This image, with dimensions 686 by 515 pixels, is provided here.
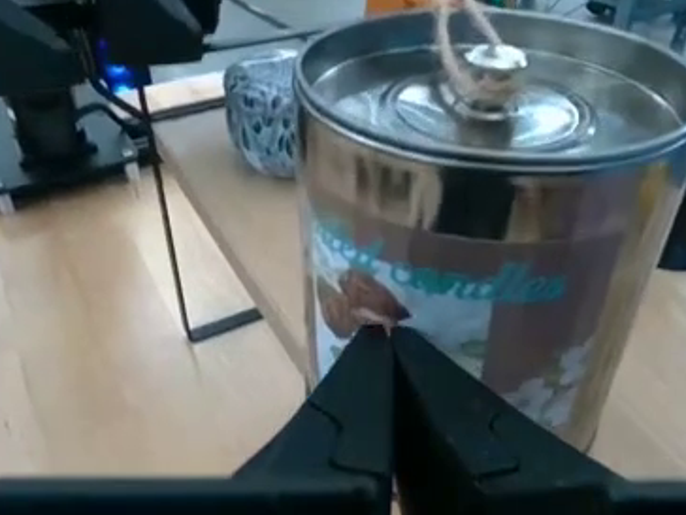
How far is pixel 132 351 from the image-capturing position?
1.240ft

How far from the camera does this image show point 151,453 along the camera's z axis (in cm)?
32.0

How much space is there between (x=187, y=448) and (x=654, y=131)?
28.5 cm

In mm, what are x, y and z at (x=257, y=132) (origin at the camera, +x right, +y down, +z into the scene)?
(-34, -50, 242)

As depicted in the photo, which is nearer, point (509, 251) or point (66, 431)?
point (509, 251)

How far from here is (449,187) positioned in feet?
0.301

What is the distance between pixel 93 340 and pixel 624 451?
1.071ft

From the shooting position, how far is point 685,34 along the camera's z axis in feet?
10.740

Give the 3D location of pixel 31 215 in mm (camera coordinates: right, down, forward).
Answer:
(-256, -34, 496)

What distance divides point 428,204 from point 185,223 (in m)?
0.420

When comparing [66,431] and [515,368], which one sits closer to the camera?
[515,368]

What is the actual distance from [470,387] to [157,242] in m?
0.421

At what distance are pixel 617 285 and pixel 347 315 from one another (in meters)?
0.049

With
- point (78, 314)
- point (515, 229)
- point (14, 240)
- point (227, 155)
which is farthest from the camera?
point (14, 240)

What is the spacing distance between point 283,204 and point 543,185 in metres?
0.158

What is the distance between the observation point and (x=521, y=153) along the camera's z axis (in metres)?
0.090

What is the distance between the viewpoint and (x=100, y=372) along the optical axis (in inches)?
14.32

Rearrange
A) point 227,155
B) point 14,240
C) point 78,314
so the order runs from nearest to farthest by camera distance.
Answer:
point 227,155 → point 78,314 → point 14,240

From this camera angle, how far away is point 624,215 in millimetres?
98

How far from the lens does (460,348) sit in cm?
10.8

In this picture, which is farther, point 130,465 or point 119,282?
point 119,282

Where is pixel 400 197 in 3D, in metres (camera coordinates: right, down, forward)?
(0.009, -0.009, 0.096)

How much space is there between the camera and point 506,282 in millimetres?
100
